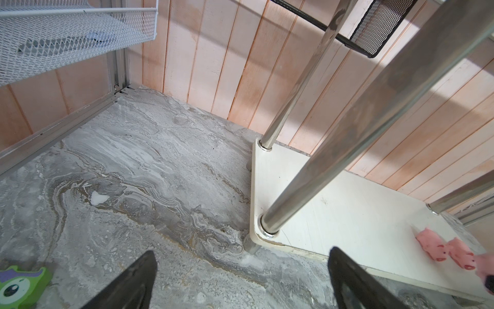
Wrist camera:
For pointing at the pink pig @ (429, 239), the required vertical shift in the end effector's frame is down.
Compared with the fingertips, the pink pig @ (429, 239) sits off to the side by 32.5 centimetres right.
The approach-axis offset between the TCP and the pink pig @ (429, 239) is 14.4 centimetres.
